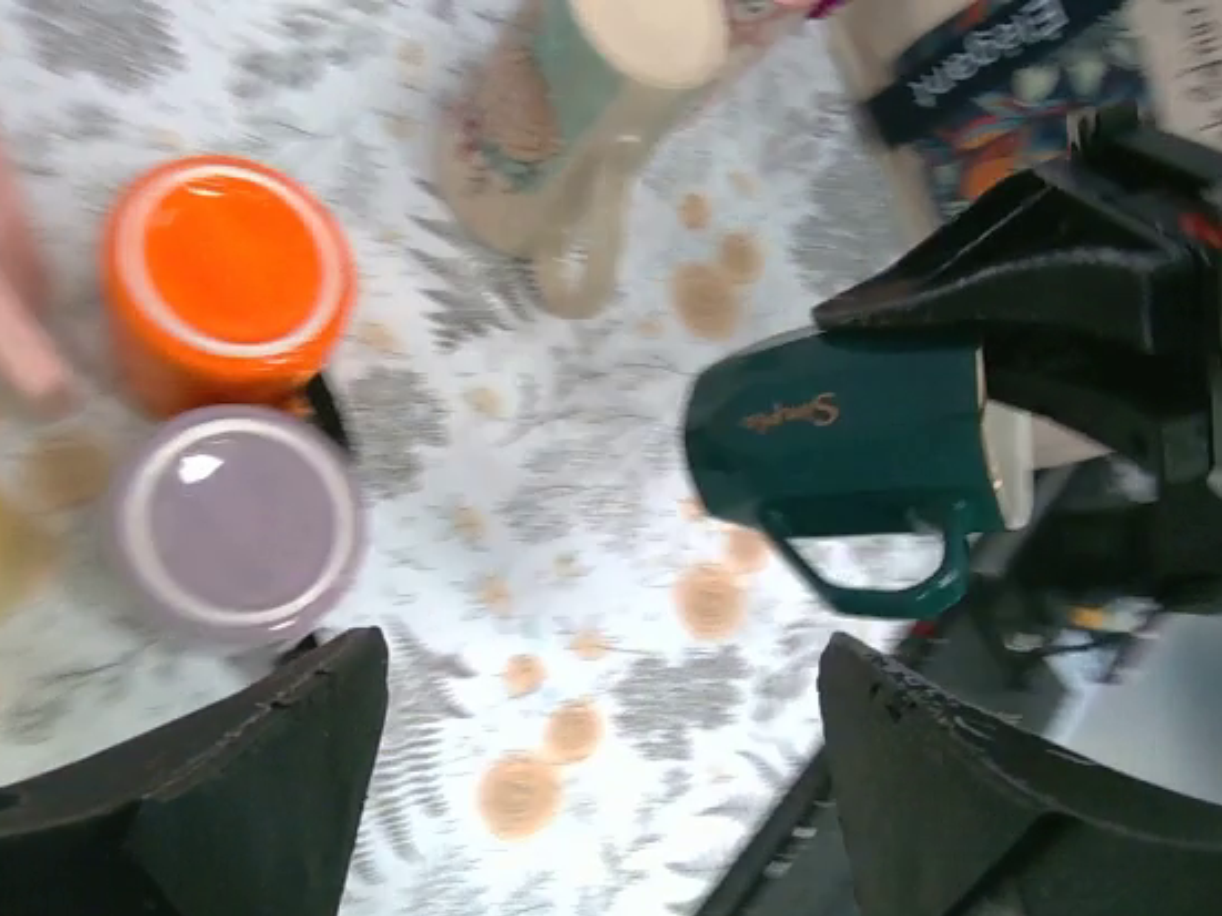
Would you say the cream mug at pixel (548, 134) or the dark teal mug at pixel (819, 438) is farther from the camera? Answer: The cream mug is farther.
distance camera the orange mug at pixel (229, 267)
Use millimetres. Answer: About 300 millimetres from the camera.
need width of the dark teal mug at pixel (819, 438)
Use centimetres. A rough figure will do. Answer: Looks like 12 centimetres.
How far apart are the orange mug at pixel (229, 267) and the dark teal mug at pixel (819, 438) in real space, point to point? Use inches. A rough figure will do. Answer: Close to 8 inches.
